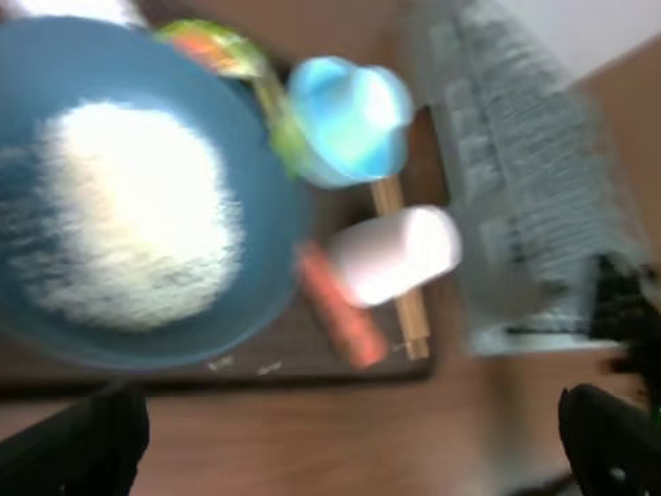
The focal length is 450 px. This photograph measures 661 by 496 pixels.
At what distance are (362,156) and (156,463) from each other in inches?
11.02

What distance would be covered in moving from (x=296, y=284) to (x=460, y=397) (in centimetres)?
22.1

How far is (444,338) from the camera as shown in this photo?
0.463m

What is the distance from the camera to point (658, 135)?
0.841 meters

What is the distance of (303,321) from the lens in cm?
35.0

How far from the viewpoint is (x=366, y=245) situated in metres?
0.365

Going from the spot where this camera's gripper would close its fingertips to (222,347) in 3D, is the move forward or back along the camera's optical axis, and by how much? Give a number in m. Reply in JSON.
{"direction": "forward", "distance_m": 0.149}

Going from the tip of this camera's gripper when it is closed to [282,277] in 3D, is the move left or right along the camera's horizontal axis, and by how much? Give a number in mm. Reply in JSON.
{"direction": "left", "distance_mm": 34}

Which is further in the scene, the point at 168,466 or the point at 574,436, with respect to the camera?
the point at 168,466

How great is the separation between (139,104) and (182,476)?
0.227m

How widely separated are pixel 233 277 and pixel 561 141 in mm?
652

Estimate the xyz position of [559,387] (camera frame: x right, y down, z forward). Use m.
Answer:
(0.320, 0.195, 0.602)

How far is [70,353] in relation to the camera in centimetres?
21.7

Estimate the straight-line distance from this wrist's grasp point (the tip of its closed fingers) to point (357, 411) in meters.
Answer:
0.277

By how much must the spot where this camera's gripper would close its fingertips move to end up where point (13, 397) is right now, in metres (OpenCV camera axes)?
(-0.155, 0.037, 0.124)

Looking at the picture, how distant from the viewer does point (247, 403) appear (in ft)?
0.974

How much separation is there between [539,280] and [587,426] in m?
0.401

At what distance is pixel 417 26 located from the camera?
23.71 inches

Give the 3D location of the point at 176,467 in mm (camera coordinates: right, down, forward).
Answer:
(-87, 125, 257)

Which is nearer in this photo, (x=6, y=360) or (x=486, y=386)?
(x=6, y=360)

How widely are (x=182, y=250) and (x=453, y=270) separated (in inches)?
12.89

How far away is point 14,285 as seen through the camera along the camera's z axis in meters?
0.230

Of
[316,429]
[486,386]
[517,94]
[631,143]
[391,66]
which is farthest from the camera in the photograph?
[631,143]

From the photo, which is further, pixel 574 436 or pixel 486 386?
pixel 486 386

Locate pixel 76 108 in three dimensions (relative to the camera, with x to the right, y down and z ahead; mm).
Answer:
(-152, -84, 274)

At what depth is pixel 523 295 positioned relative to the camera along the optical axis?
0.456 metres

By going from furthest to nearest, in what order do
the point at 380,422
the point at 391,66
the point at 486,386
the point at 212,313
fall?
the point at 391,66, the point at 486,386, the point at 380,422, the point at 212,313
